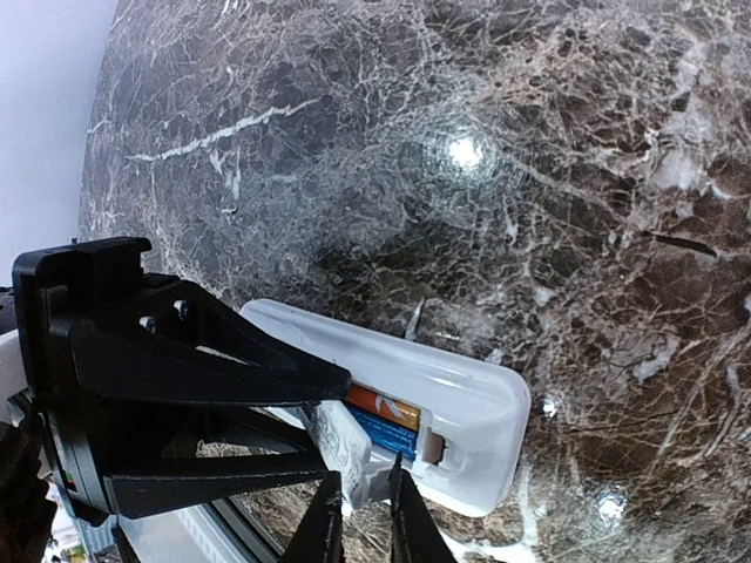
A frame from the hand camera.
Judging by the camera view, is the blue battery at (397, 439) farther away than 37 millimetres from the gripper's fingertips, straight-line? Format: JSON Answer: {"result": false}
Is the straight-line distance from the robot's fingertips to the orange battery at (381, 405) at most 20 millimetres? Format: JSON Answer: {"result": false}
